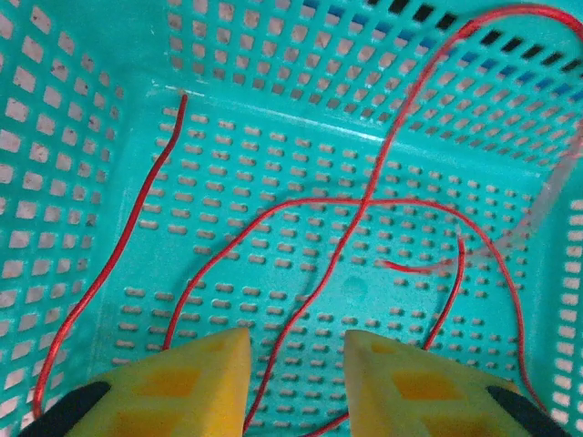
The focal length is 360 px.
Quick one: depth of the teal basket @ (82,109)? Tell me briefly.
Answer: Roughly 14.5 cm.
which one closer to camera, the spot at (46,297) or the spot at (220,268)? Tell me briefly.
Answer: Going with the spot at (46,297).
What's the distance from my viewpoint to the spot at (554,278)? Answer in a sentence.
Answer: It's 23.7 cm away.
Depth to the spot at (216,32), please. Tell me briefly.
Answer: 15.9 cm, roughly.
Need depth of the spot at (149,132) from the camera. Tell me briefly.
Answer: About 18.7 cm from the camera.
the depth at the spot at (238,317)? Answer in a sentence.
Answer: It's roughly 19.5 cm from the lens.
Camera-to-spot at (301,327) range? Tell me briefly.
Answer: Close to 20.6 cm.
